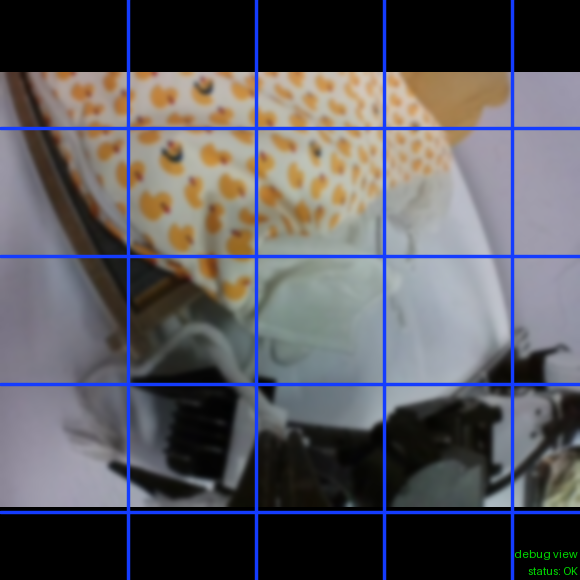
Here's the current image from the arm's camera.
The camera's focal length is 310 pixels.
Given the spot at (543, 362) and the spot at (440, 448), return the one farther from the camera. The spot at (543, 362)
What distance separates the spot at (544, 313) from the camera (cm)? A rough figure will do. 57 cm
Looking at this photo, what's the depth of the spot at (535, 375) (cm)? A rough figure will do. 43 cm
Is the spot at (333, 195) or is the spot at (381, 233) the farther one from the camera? The spot at (381, 233)
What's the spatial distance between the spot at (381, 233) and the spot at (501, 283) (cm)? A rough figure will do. 49 cm
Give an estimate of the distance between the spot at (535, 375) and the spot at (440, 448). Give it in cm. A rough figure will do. 50 cm
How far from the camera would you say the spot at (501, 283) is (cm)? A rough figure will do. 66 cm
